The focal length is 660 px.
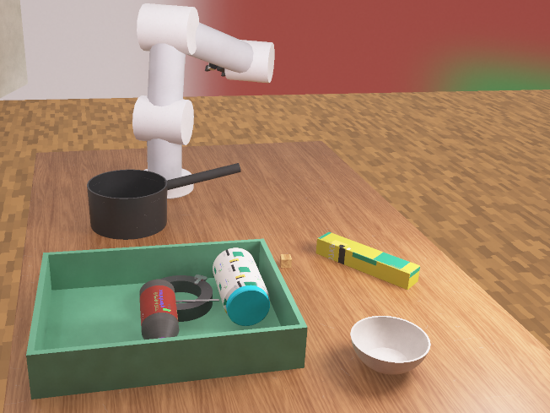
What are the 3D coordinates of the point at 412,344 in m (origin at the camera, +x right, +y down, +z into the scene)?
(0.221, 0.222, 1.059)

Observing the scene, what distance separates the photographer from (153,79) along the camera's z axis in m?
1.530

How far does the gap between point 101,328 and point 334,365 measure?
15.23 inches

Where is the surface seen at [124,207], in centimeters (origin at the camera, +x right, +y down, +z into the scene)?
(-31.1, 0.2, 135.6)

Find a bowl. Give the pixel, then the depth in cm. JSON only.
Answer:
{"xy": [390, 344], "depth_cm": 107.6}

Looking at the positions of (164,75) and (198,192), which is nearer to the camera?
(164,75)

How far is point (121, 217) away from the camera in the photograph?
1.365 meters

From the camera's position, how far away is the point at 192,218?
150.2 cm

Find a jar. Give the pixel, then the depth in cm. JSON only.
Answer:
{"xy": [240, 287], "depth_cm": 108.6}

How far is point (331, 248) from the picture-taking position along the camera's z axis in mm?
1343

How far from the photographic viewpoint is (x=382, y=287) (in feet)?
4.134

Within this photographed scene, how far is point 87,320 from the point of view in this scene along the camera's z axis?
1106 mm

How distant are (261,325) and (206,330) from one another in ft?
0.307

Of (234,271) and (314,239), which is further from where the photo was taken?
(314,239)

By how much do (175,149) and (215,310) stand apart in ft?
1.812

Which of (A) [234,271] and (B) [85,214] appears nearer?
(A) [234,271]

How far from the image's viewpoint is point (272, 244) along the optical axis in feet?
4.600

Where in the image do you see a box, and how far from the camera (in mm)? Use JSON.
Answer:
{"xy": [368, 260], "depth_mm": 1293}

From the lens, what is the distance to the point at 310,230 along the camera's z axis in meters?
1.476

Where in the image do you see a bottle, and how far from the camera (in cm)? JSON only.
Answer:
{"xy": [158, 310], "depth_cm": 102.1}

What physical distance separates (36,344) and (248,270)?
360 mm
